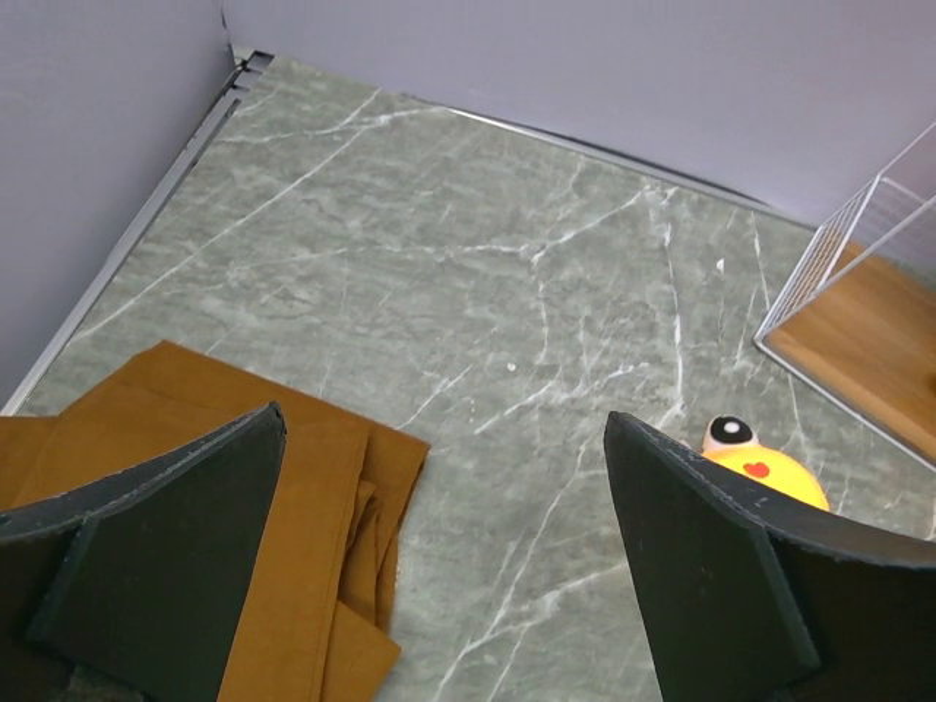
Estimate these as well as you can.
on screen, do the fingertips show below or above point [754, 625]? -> above
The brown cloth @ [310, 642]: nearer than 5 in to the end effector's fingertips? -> no
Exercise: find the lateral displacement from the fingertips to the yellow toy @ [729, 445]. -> right 7.5 in
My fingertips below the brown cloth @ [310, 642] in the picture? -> no
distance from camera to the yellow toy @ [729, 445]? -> 15.8 in
